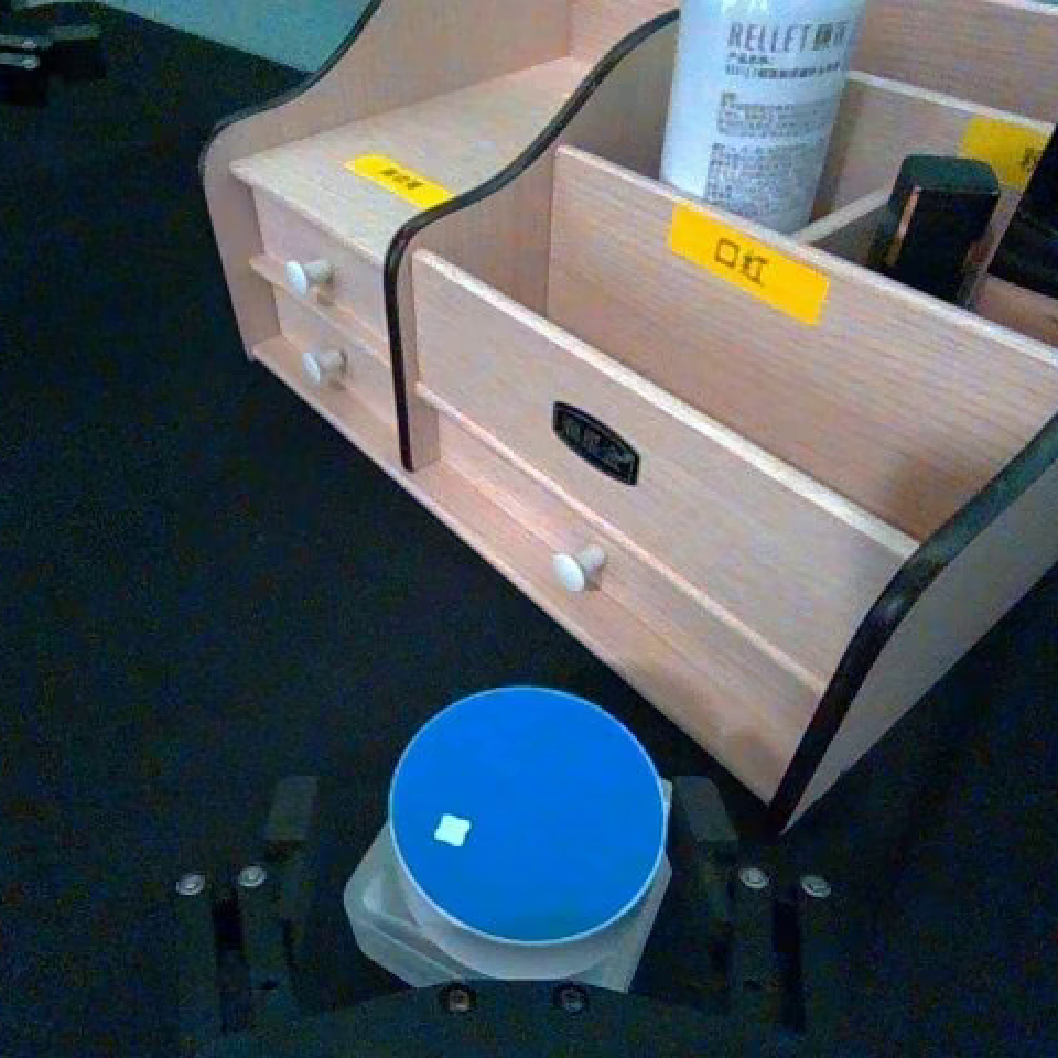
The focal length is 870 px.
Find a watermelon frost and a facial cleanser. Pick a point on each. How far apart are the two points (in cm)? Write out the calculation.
Watermelon frost: at (530, 805), depth ≈ 16.3 cm
Facial cleanser: at (765, 89), depth ≈ 21.3 cm
Difference across the image ≈ 17.3 cm
Depth difference = 21.3 - 16.3 = 5.0 cm
Distance = sqrt(difference across the image^2 + depth difference^2) = sqrt(17.3^2 + 5.0^2) = 18.0 cm
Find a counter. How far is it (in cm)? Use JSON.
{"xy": [20, 552], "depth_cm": 29.7}
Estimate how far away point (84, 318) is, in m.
0.40
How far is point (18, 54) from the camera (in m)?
0.32
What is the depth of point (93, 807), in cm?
23.2
